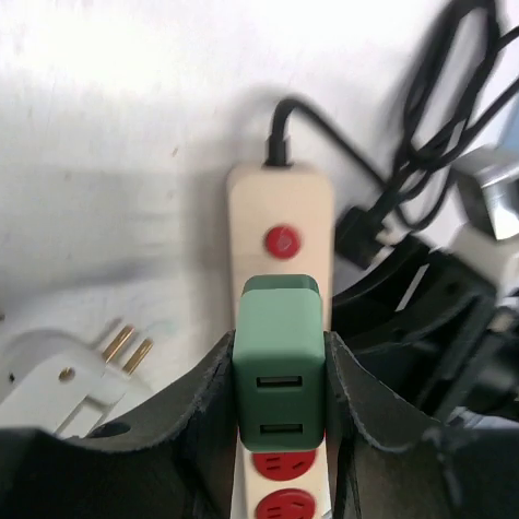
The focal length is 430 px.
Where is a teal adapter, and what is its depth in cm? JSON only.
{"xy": [278, 341], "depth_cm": 11.7}
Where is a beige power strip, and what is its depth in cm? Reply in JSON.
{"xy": [281, 207], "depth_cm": 18.5}
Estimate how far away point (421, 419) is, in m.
0.07
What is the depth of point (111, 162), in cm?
16.5
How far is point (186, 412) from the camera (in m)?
0.08
